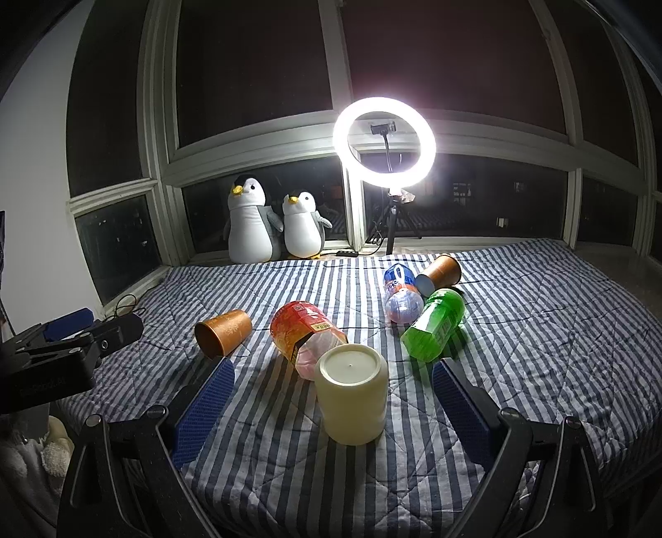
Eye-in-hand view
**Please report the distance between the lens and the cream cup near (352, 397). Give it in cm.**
20.8 cm

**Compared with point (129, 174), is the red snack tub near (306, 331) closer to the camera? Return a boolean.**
True

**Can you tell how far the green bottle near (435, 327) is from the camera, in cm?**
32.6 cm

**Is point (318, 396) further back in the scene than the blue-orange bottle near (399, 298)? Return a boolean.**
False

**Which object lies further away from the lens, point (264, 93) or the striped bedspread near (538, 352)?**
Point (264, 93)

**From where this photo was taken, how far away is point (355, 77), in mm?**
598 mm

